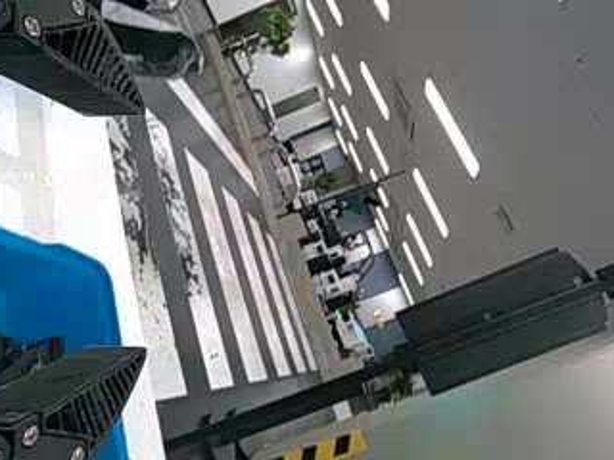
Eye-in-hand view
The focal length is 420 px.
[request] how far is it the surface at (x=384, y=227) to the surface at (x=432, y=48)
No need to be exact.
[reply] Approximately 4.7 m
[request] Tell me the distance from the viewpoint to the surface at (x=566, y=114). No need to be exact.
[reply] Approximately 2.7 m
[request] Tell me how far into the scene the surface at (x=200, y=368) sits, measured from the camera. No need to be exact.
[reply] Approximately 2.5 m
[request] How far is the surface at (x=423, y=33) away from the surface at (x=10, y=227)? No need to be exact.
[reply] Approximately 4.8 m
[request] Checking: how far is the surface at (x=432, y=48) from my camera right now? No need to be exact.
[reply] Approximately 4.4 m
